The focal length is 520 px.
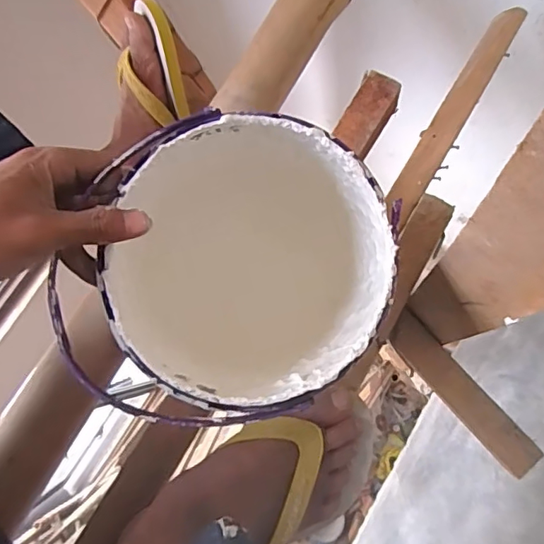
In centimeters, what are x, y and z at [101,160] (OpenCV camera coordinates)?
(-10.1, -6.9, 31.9)

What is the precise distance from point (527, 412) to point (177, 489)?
2.487ft

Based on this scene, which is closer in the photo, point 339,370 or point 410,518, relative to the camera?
point 339,370

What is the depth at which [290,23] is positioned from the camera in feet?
1.80

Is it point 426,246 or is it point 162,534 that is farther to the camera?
point 426,246

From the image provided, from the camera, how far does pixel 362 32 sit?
872 millimetres

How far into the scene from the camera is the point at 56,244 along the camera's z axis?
298 mm

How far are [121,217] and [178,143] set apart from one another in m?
0.06

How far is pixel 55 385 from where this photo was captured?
535mm

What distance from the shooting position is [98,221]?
30.2 centimetres

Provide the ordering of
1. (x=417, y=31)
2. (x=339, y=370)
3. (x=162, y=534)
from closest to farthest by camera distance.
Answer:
(x=339, y=370)
(x=162, y=534)
(x=417, y=31)

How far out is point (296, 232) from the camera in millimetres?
468

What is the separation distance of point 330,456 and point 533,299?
0.859 feet

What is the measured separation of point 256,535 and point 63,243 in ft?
0.91

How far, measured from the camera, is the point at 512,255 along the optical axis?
23.9 cm

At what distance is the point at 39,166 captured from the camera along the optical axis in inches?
11.77

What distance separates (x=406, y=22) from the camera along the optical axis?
0.78 m

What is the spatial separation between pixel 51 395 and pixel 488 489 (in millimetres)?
816

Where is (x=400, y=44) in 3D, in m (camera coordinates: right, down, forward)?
(0.220, -0.389, 0.828)

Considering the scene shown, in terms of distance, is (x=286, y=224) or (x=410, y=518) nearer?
(x=286, y=224)

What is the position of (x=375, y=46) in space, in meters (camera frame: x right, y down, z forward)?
(0.186, -0.406, 0.873)

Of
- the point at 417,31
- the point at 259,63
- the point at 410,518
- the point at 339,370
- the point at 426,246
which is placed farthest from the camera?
the point at 410,518

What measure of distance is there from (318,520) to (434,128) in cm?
38.4
